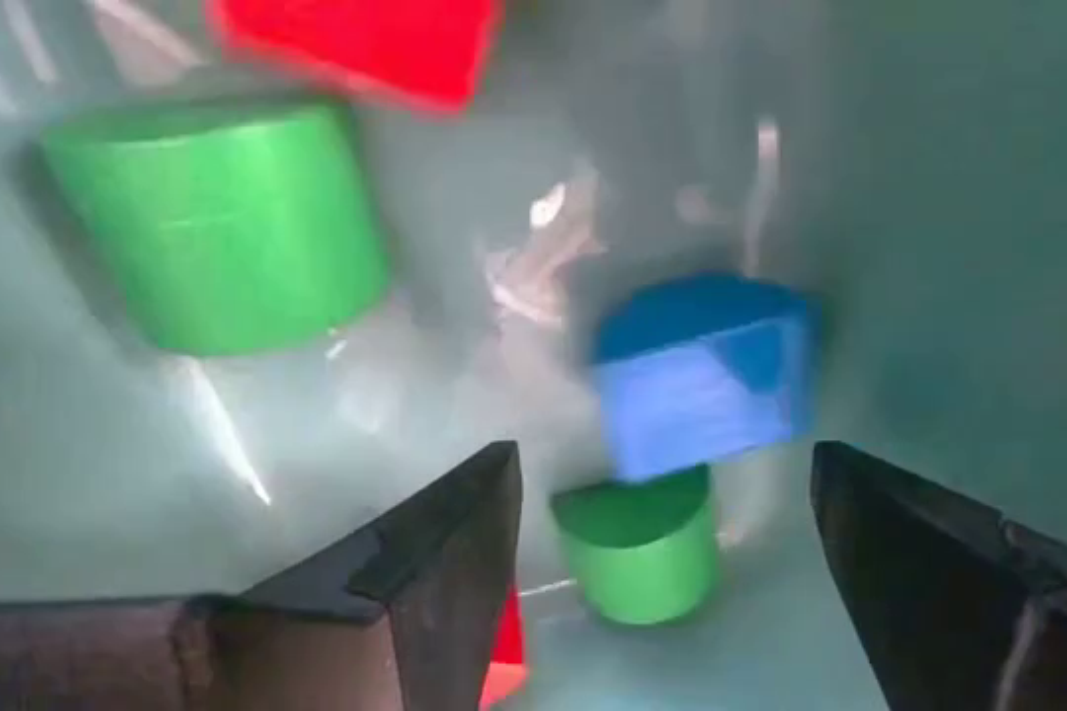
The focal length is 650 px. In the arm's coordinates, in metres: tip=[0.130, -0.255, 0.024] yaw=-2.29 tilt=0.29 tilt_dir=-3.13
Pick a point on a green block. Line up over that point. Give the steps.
Green block: at (216, 190)
Spot straight below the gripper: (632, 361)
Offset right in the image ≈ -0.063 m
Offset up in the image ≈ 0.047 m
Image right, in the arm's axes = (cos(yaw), sin(yaw)) = (cos(-2.29), sin(-2.29)) = (-0.659, -0.752)
Image up, in the arm's axes = (-sin(yaw), cos(yaw)) = (0.752, -0.659)
Move = offset right · image right + offset up · image up = -0.063 · (-0.659, -0.752) + 0.047 · (0.752, -0.659) = (0.077, 0.016) m
Goal = tip + move = (0.130, -0.255) + (0.077, 0.016) = (0.207, -0.239) m
Distance to move = √(0.077² + 0.016²) = 0.079 m
Lined up before the move (within 0.02 m)? 0.079 ≥ 0.02, so no
